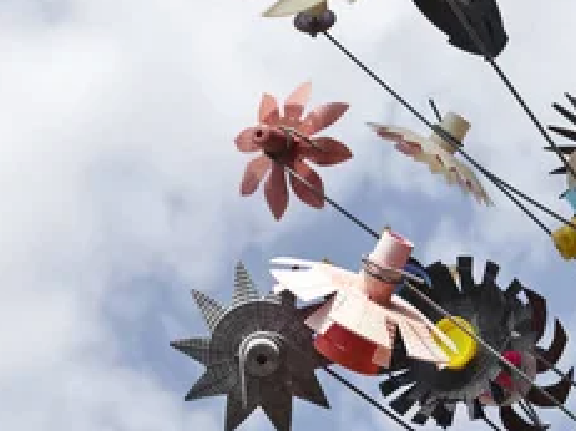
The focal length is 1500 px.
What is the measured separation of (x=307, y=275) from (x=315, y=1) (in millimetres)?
708

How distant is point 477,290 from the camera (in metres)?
4.01

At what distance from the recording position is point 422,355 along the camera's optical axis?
10.9ft

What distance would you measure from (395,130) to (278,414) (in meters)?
0.94

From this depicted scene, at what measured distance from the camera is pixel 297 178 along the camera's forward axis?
3.88 metres

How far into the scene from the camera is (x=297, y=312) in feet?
11.2

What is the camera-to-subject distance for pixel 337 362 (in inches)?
129

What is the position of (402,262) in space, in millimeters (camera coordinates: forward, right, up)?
(3397, 261, -108)

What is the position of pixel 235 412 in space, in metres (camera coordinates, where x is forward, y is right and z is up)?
(3.39, -0.12, -0.45)

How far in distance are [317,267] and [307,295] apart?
0.34 feet

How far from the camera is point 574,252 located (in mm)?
3902

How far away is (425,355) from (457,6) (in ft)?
2.95

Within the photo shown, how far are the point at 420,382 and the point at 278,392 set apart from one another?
0.54 meters

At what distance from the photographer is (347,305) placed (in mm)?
3302

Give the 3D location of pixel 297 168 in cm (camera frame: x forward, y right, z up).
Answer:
(389, 3, 12)

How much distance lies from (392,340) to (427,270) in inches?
27.5

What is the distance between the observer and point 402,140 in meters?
3.99

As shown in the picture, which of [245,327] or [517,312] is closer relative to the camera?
[245,327]

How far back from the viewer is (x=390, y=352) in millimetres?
3267
